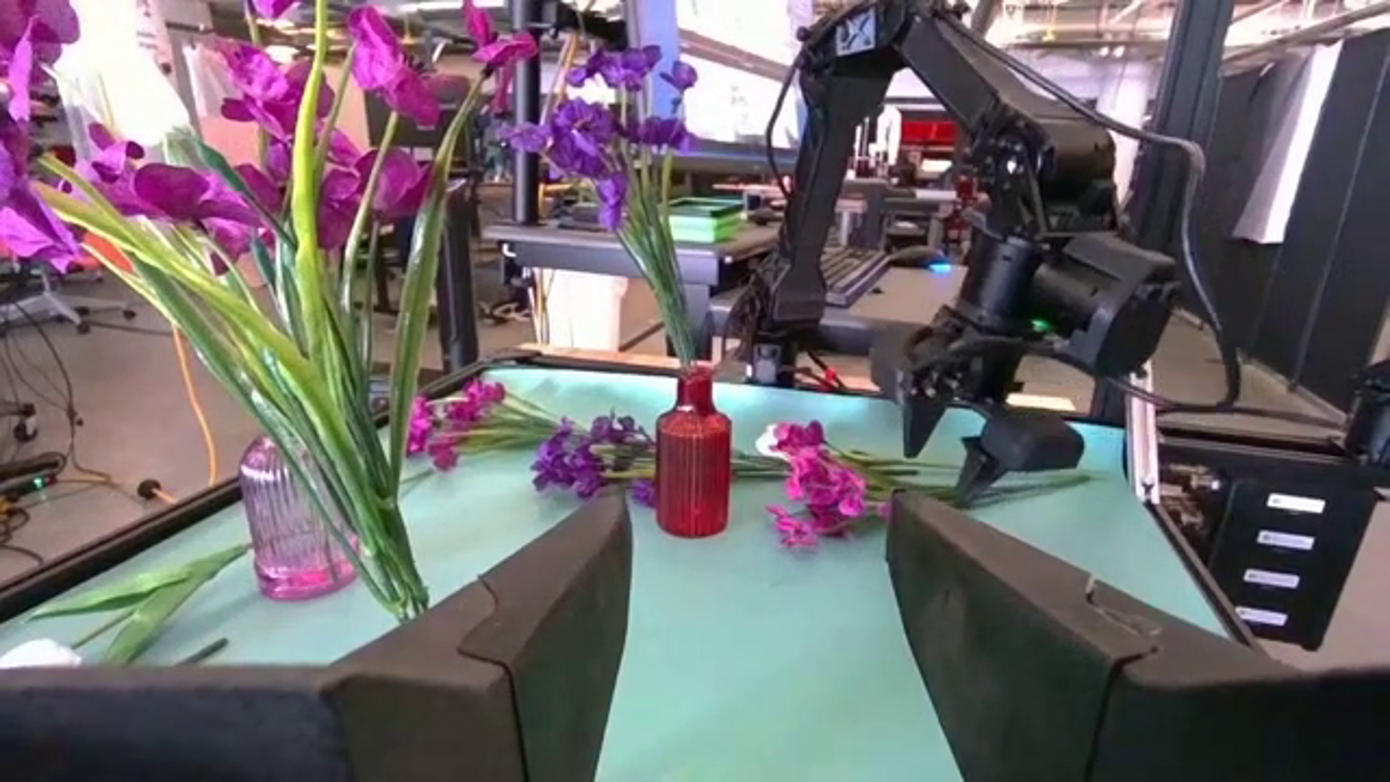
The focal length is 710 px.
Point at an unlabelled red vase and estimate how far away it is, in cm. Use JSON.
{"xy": [691, 426], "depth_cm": 52.4}
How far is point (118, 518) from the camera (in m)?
2.211
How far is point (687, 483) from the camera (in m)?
0.533
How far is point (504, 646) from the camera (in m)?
0.061
